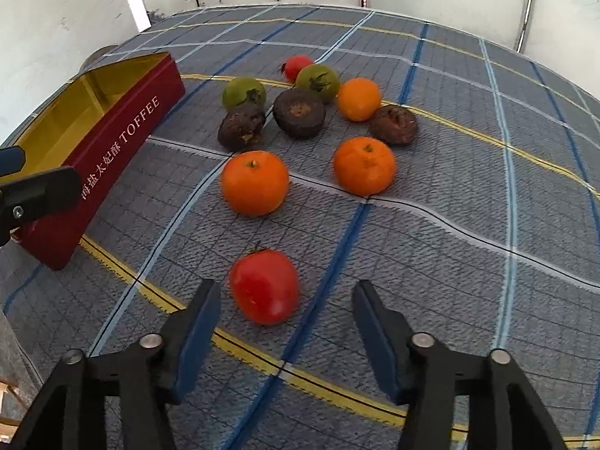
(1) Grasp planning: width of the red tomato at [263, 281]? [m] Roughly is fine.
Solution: ~0.03 metres
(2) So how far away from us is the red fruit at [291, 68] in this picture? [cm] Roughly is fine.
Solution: ~24 centimetres
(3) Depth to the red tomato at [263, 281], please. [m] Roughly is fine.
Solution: ~0.12 metres
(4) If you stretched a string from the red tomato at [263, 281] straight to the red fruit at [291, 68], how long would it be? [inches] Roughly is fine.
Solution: ~8 inches
